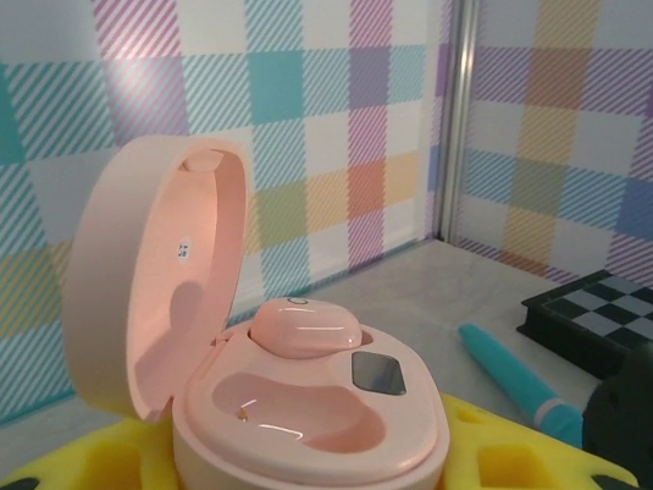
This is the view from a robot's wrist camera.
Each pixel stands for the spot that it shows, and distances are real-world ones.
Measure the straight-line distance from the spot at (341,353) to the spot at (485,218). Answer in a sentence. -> The spot at (341,353) and the spot at (485,218) sit about 88.5 centimetres from each other.
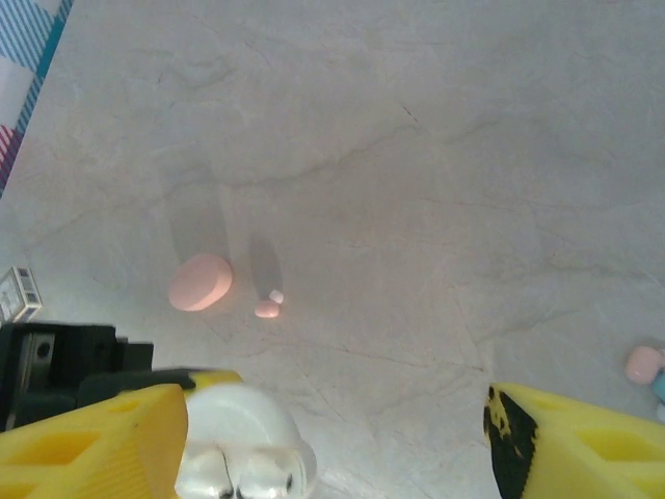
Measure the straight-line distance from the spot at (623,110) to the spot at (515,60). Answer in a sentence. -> The spot at (623,110) and the spot at (515,60) sit about 8.0 centimetres from each other.
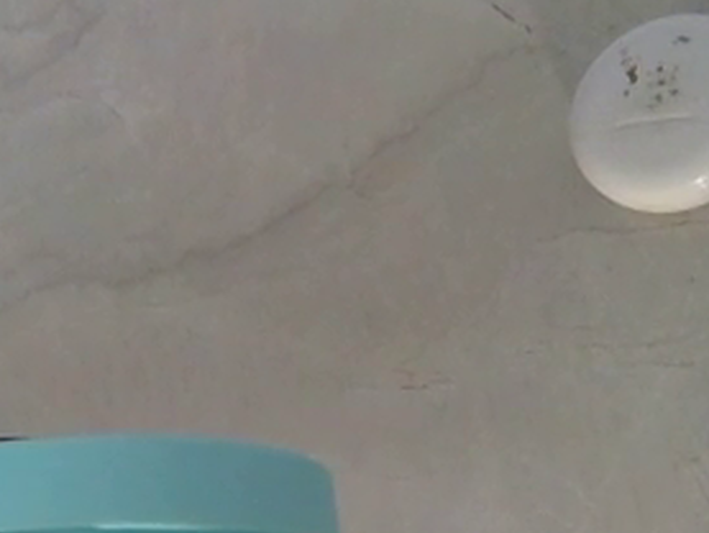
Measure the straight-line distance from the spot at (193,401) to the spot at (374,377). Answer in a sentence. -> The spot at (193,401) and the spot at (374,377) sit about 7.4 centimetres from each other.
